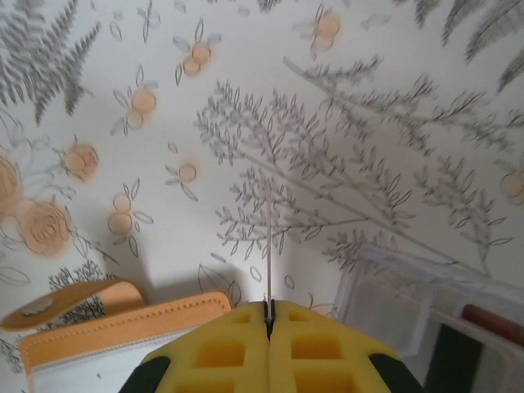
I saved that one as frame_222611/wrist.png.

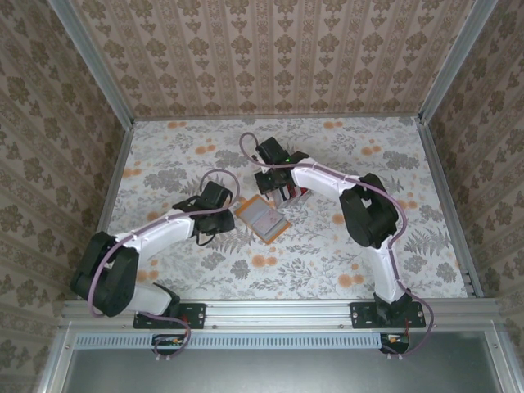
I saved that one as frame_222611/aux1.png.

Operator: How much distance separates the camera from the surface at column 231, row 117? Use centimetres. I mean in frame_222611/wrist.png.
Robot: 15.1 centimeters
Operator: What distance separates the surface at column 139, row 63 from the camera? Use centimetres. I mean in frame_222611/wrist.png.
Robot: 16.0 centimeters
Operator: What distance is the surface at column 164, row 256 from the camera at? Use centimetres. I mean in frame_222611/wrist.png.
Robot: 15.3 centimeters
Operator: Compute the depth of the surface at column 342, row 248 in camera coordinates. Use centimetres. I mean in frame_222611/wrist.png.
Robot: 14.0 centimeters
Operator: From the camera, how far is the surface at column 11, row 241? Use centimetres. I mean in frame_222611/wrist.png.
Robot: 16.6 centimeters
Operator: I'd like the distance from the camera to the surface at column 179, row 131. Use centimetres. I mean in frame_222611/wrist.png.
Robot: 15.5 centimeters
